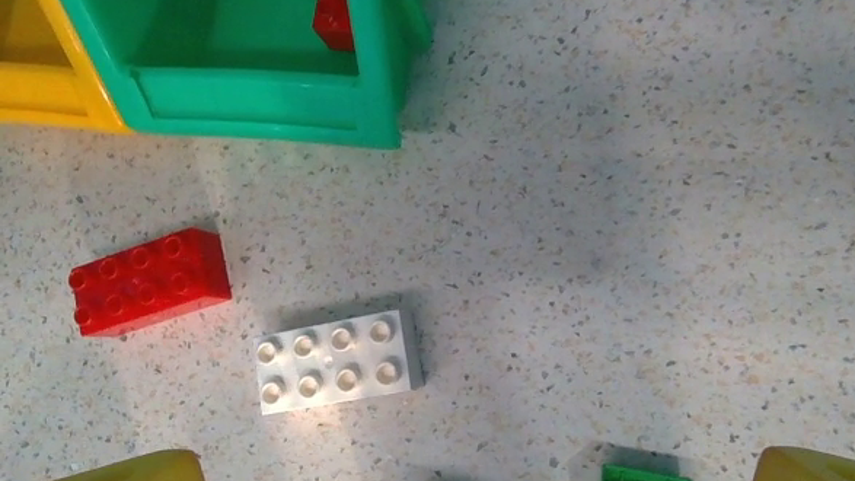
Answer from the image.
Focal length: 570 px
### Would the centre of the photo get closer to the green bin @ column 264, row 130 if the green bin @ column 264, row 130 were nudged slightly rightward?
Yes.

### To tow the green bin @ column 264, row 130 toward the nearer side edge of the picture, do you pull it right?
No.

